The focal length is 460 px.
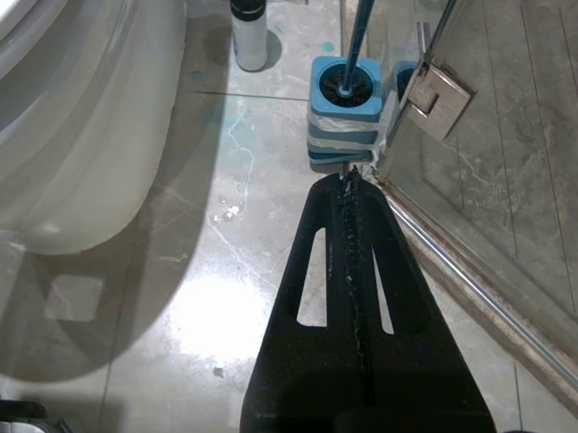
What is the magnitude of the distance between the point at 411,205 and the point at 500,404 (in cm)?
31.7

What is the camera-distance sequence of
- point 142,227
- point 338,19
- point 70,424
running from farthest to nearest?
point 338,19
point 142,227
point 70,424

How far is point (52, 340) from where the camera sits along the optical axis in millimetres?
679

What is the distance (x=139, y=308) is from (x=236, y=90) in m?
0.417

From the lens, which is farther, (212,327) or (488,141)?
(212,327)

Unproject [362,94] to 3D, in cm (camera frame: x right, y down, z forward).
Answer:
(10.4, -17.2, 66.0)

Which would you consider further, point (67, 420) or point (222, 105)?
point (222, 105)

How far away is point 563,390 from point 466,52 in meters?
0.498

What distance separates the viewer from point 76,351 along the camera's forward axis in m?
0.675

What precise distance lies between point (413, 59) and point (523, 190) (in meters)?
0.192

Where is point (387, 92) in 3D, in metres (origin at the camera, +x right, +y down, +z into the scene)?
(0.135, -0.169, 0.641)

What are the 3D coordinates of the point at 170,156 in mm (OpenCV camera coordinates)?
(-200, -102, 801)

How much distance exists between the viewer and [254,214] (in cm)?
77.3

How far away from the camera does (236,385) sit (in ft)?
2.210

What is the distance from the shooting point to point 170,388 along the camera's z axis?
0.666 metres

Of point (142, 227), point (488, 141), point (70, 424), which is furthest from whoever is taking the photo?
point (142, 227)

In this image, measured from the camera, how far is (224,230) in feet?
2.493

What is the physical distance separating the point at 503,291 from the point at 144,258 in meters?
0.542

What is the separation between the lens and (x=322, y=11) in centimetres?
94.4

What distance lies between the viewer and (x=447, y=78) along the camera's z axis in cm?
47.1

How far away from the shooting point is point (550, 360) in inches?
25.68

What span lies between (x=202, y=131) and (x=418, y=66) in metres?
0.440

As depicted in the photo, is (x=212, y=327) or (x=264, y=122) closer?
(x=212, y=327)
